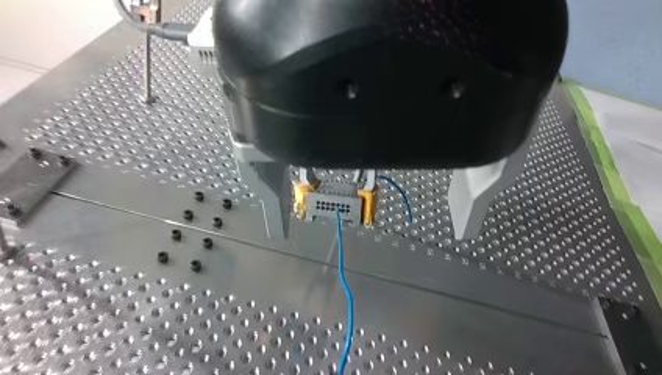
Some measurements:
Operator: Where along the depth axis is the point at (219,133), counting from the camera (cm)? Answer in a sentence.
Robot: In camera coordinates, the point at (219,133) has a depth of 60.1 centimetres.
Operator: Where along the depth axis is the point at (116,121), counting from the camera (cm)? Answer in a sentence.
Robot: In camera coordinates, the point at (116,121) has a depth of 57.3 centimetres.
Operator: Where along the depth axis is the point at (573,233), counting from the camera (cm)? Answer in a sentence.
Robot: In camera coordinates, the point at (573,233) has a depth of 61.2 centimetres.
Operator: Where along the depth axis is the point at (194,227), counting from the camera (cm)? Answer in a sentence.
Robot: In camera coordinates, the point at (194,227) has a depth of 47.2 centimetres.
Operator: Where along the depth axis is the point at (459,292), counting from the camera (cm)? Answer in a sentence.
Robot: In camera coordinates, the point at (459,292) has a depth of 48.6 centimetres.
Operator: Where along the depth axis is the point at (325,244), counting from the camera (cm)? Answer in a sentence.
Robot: In camera coordinates, the point at (325,244) has a depth of 49.5 centimetres.
